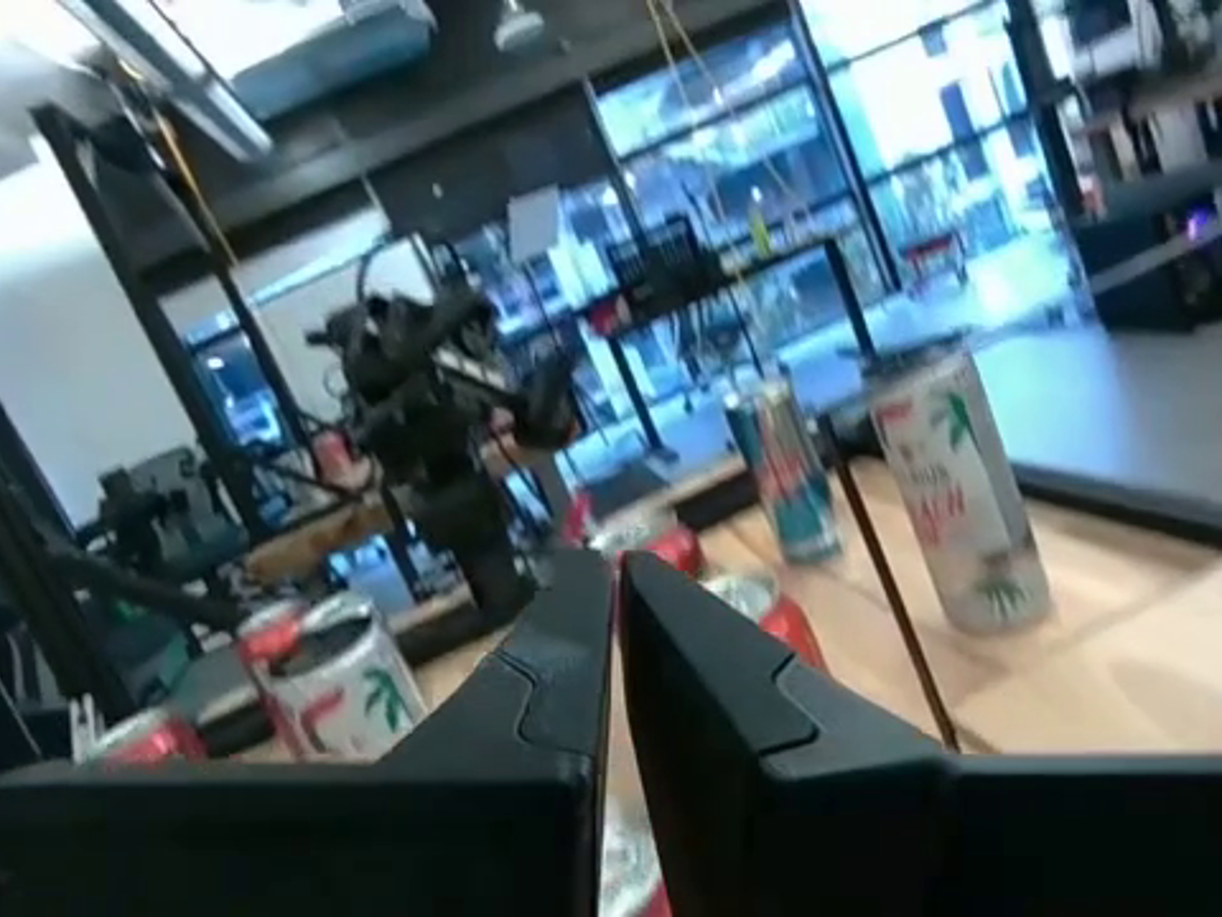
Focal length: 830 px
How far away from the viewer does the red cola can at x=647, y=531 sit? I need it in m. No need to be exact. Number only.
0.46
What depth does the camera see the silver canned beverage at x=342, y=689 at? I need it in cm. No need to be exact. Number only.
37
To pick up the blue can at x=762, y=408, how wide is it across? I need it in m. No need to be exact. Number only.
0.05
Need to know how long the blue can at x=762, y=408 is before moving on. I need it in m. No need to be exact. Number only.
0.14
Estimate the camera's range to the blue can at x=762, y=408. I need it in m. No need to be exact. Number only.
0.60
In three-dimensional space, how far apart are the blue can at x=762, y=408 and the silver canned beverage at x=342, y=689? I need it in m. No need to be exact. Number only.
0.36
